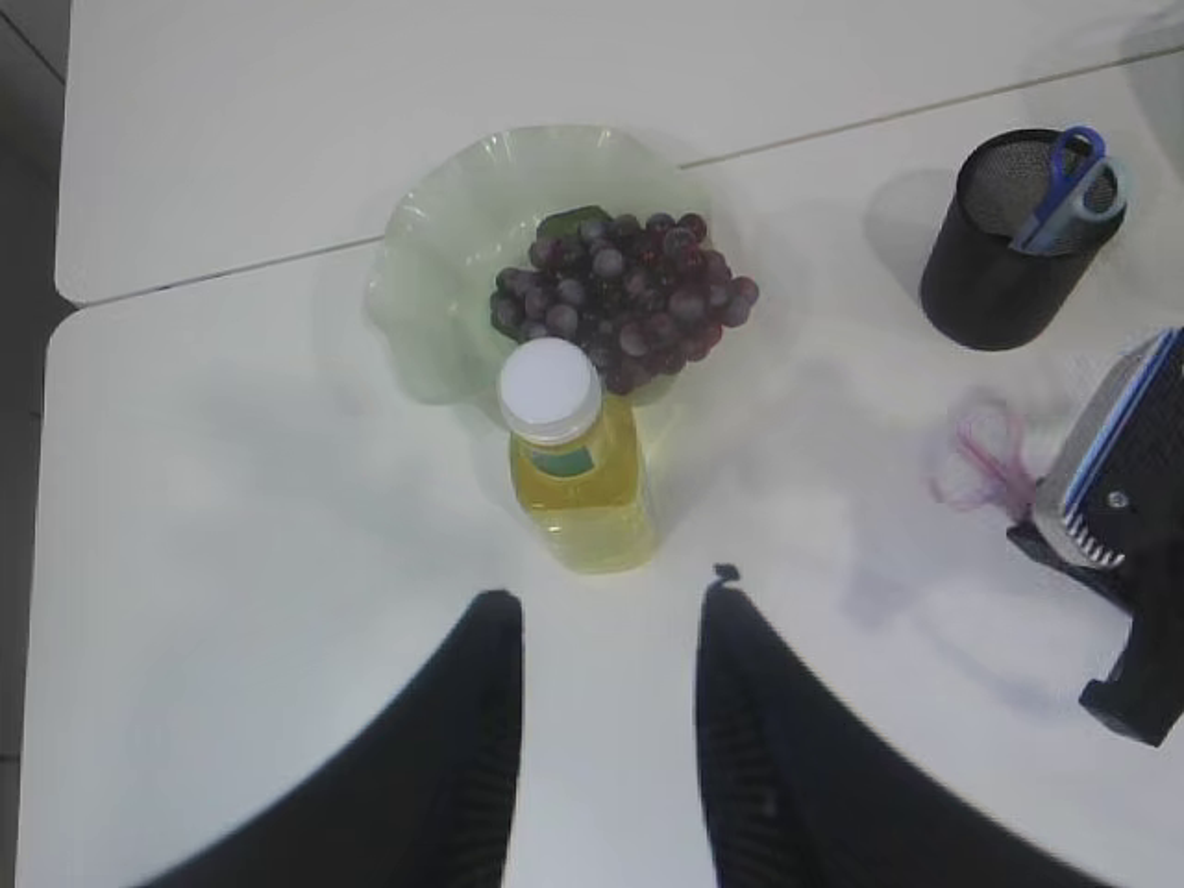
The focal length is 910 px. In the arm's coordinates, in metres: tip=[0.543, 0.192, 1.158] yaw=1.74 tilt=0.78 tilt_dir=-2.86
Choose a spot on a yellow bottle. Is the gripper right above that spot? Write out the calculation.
Yellow bottle: pixel (572, 463)
Going straight down, the gripper lands at: (687, 780)
Offset right in the picture ≈ -0.041 m
Offset up in the picture ≈ 0.122 m
Picture right, in the arm's axes = (cos(yaw), sin(yaw)) = (cos(1.74), sin(1.74)) = (-0.168, 0.986)
Picture up, in the arm's axes = (-sin(yaw), cos(yaw)) = (-0.986, -0.168)
Move = offset right × picture right + offset up × picture up = -0.041 × (-0.168, 0.986) + 0.122 × (-0.986, -0.168) = (-0.113, -0.061) m
Target = tip + move = (0.543, 0.192) + (-0.113, -0.061) = (0.430, 0.131) m
Length of the move = √((-0.113)² + (-0.061)²) = 0.128 m
Lined up (within 0.02 m)? 0.128 ≥ 0.02, so no
